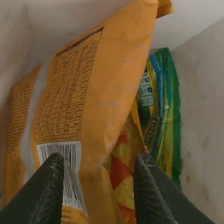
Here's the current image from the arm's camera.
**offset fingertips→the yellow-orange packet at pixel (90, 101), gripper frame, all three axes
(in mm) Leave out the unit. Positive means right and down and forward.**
(-3, -13, +22)

